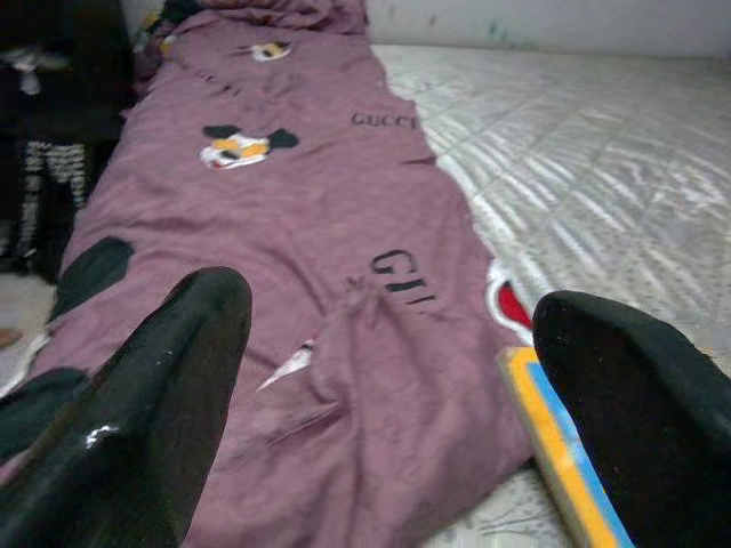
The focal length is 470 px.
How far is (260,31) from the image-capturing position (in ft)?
3.510

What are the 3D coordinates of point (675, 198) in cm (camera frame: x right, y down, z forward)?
(42.6, -10.5, 63.7)

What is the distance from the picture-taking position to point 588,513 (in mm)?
252

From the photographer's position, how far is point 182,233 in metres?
0.439

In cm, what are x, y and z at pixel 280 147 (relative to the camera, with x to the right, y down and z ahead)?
(-11.9, -17.1, 62.8)

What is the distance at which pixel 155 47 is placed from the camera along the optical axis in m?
1.088

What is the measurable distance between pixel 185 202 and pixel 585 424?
0.464 meters

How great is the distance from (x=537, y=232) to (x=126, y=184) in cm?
47.5

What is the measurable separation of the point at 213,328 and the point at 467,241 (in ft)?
1.332

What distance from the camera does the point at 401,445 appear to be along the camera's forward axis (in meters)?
0.242

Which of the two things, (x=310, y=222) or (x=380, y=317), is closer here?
(x=380, y=317)

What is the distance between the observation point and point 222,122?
0.681 m

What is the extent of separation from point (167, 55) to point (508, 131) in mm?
702

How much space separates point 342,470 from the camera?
21.9cm

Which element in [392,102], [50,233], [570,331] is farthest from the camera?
[50,233]

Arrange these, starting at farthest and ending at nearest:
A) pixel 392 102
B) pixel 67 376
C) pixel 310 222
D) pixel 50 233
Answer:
pixel 50 233 > pixel 392 102 > pixel 310 222 > pixel 67 376

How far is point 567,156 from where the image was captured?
72.0 cm

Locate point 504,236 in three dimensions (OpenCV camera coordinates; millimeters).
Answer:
(152, -41, 518)

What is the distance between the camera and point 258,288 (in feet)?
1.268

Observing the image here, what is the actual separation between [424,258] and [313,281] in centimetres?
11.1

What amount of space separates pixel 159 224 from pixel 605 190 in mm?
568

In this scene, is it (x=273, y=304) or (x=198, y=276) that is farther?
(x=273, y=304)

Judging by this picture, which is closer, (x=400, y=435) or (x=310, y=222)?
(x=400, y=435)
